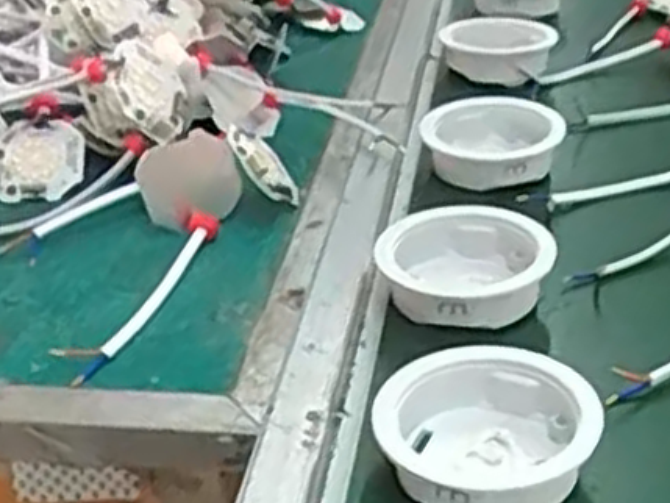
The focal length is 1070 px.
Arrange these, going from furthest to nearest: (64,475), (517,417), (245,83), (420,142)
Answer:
(245,83) → (420,142) → (64,475) → (517,417)

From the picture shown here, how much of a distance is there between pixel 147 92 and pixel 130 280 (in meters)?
0.121

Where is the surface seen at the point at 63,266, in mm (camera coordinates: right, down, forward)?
(-126, 7, 508)

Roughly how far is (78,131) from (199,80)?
7.0 cm

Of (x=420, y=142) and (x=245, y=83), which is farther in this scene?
(x=245, y=83)

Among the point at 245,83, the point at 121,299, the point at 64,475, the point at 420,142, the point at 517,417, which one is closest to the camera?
the point at 517,417

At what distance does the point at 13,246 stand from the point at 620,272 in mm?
285

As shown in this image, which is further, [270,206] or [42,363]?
[270,206]

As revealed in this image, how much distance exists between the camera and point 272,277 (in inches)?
19.45

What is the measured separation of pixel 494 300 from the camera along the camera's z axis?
1.360 ft

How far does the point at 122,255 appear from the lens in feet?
1.687

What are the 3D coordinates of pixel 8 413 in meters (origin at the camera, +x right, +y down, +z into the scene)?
(-0.123, 0.061, 0.414)

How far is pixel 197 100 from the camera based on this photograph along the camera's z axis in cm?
59.5

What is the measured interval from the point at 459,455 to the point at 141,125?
27.7 centimetres

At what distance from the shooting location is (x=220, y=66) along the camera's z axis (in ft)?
2.053

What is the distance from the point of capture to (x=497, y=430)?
1.211 feet

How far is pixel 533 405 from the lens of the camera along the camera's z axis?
0.370 meters

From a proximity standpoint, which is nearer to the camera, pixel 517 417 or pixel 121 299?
pixel 517 417

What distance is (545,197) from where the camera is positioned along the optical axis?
20.76 inches

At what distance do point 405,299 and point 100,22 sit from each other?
303 millimetres

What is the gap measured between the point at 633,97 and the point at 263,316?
314 millimetres

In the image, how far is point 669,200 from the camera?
0.542 metres

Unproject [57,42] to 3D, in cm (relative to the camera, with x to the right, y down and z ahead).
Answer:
(-16.3, -12.2, 64.2)
